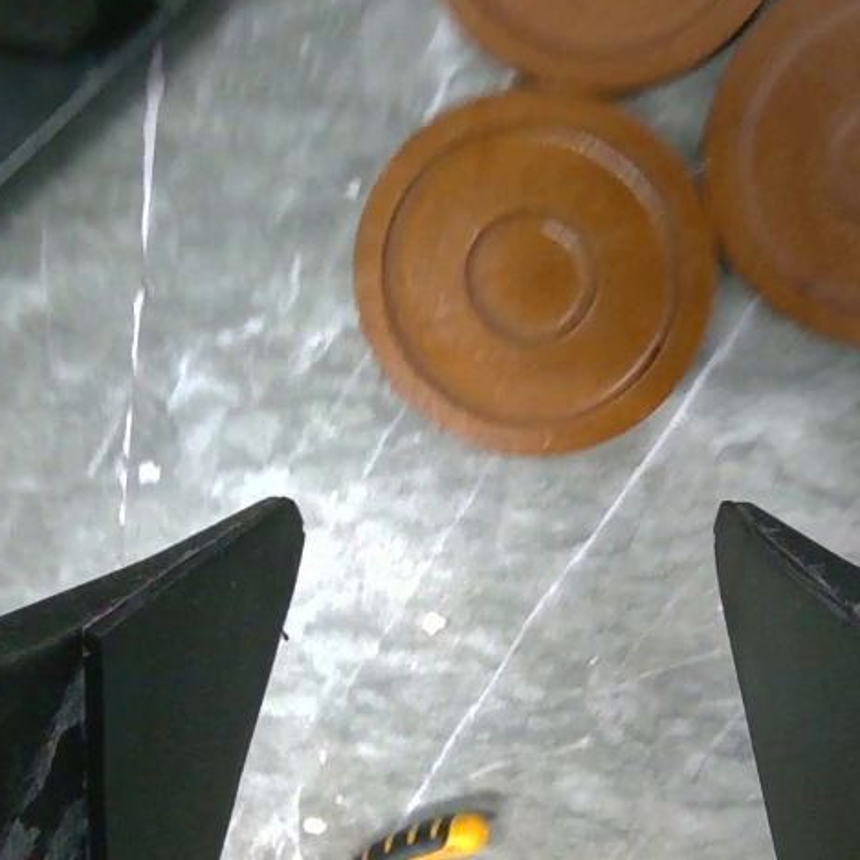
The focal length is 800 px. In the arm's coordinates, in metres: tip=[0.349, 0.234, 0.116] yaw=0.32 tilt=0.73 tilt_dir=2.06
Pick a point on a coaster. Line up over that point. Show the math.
Coaster: at (536, 255)
Spot straight below the gripper: (566, 429)
Error right in the picture ~ -0.010 m
Error up in the picture ~ 0.053 m
Picture right, in the arm's axes = (cos(yaw), sin(yaw)) = (cos(0.32), sin(0.32)) = (0.949, 0.315)
Picture up, in the arm's axes = (-sin(yaw), cos(yaw)) = (-0.315, 0.949)
Move = error right * picture right + error up * picture up = -0.010 * (0.949, 0.315) + 0.053 * (-0.315, 0.949) = (-0.026, 0.047) m
New position = tip + move = (0.349, 0.234) + (-0.026, 0.047) = (0.323, 0.281) m
Distance to move = sqrt((-0.026)**2 + 0.047**2) = 0.054 m
Lined up before moving (within 0.02 m)? 0.054 >= 0.02, so no
